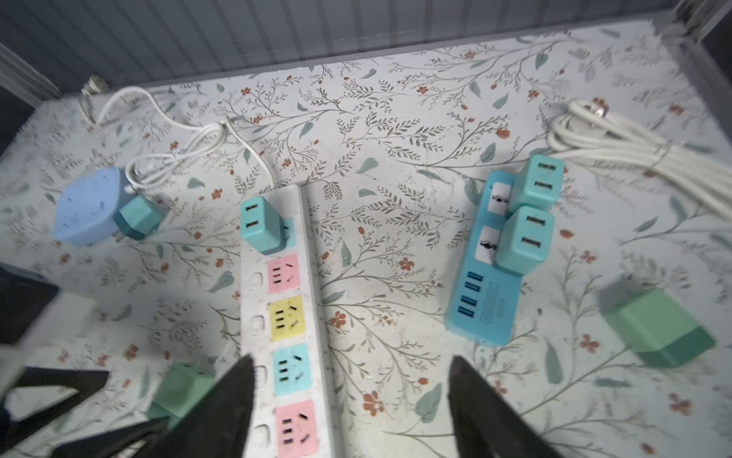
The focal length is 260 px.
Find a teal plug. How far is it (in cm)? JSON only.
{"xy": [524, 241], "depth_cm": 19.3}
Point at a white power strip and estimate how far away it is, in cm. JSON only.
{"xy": [293, 426], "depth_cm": 21.1}
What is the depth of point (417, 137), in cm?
34.3
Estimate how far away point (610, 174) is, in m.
0.28
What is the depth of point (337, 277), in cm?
28.7
